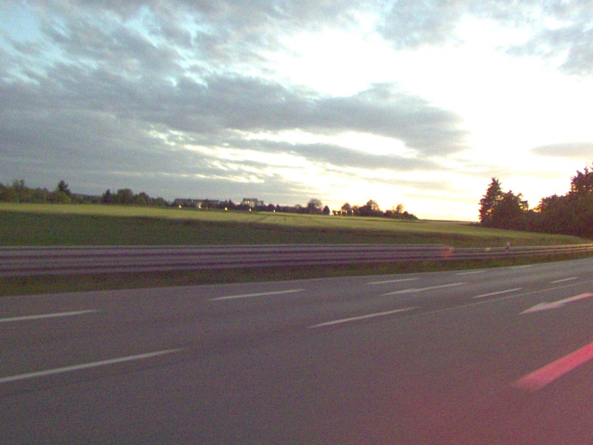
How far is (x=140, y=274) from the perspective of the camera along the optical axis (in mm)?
15483

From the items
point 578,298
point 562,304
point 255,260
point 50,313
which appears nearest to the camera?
point 50,313

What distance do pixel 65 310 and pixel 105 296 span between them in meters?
2.24

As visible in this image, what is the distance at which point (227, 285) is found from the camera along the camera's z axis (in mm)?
13441

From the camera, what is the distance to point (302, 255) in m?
17.0

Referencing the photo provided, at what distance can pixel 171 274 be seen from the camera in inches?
631

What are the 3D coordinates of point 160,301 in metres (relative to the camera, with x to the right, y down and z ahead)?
(-3.09, 1.71, 10.10)

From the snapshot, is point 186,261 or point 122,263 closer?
point 122,263

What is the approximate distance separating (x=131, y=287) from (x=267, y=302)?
5028mm

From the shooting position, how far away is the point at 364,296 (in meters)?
11.3

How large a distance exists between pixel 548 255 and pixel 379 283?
23.1m

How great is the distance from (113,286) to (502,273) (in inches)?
584

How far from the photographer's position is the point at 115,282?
1306 centimetres

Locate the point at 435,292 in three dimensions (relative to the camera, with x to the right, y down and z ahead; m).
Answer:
(3.66, 1.80, 12.37)

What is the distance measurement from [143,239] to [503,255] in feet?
65.3

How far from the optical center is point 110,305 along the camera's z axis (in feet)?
30.3

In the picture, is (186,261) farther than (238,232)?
No

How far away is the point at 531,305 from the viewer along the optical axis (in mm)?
10321

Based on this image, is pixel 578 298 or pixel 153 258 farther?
pixel 153 258

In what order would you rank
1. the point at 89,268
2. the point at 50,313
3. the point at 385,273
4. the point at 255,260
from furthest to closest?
the point at 385,273 → the point at 255,260 → the point at 89,268 → the point at 50,313

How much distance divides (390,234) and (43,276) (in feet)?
102

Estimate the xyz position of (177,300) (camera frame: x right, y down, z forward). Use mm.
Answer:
(-2715, 1700, 10153)

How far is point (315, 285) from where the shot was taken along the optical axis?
13741 millimetres
